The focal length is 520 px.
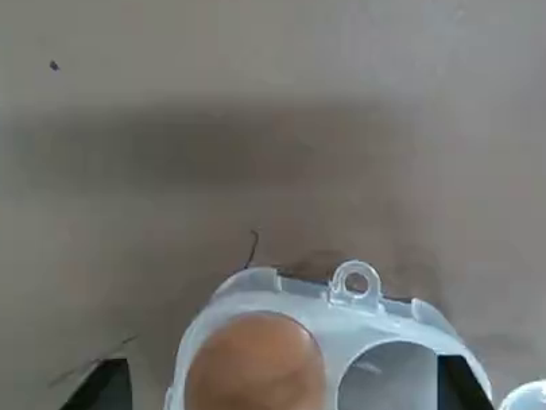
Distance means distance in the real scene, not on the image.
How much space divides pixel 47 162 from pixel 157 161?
4.1 centimetres

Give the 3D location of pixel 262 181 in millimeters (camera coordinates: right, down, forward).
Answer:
(-4, -9, 192)

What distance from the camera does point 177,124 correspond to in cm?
19.1

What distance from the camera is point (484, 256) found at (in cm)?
18.8

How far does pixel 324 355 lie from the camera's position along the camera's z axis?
165mm

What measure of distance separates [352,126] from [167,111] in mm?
67

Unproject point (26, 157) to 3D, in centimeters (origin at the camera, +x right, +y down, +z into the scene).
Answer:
(-9.0, -1.8, 19.9)

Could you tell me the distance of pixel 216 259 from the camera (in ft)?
0.654

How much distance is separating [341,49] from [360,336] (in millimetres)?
97

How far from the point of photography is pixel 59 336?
0.694 feet

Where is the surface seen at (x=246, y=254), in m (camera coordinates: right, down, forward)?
(-0.010, 0.018, 0.198)

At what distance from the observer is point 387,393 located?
0.181m

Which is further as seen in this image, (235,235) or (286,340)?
(235,235)

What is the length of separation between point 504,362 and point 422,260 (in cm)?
5.1

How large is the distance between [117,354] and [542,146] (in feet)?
0.583

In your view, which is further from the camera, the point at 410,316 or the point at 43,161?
the point at 43,161

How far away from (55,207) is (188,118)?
0.061 meters

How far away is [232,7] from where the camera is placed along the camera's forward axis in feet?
0.593

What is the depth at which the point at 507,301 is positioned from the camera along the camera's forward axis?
190 millimetres

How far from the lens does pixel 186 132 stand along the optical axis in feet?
0.627

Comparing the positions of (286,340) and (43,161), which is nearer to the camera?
(286,340)
